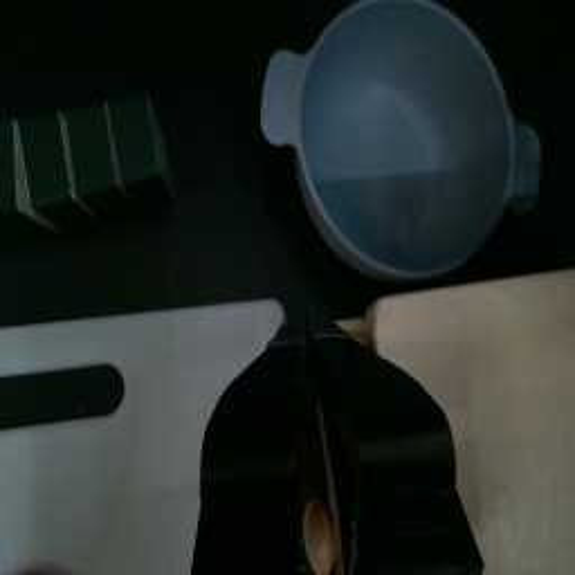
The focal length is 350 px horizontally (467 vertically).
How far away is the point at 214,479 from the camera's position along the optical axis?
0.070 meters

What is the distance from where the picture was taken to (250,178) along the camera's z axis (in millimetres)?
255

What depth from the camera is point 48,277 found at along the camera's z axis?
9.12 inches

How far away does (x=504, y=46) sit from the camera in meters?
0.298

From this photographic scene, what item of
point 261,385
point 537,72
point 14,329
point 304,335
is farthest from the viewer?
point 537,72

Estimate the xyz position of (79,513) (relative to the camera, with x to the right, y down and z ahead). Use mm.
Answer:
(-126, 103, 212)

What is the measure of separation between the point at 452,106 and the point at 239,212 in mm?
172

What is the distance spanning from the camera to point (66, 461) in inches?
8.50

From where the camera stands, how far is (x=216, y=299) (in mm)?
241

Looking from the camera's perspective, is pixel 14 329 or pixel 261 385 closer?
pixel 261 385

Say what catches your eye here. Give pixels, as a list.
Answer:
- box (481,358)

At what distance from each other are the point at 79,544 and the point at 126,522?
1.11 inches

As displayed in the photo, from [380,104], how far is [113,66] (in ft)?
0.666

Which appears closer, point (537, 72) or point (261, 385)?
point (261, 385)

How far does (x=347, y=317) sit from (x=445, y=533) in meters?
0.183

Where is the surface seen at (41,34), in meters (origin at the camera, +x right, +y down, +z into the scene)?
(-0.180, -0.140, 0.257)

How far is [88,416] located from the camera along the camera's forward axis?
0.221m

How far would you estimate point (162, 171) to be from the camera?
0.720 ft
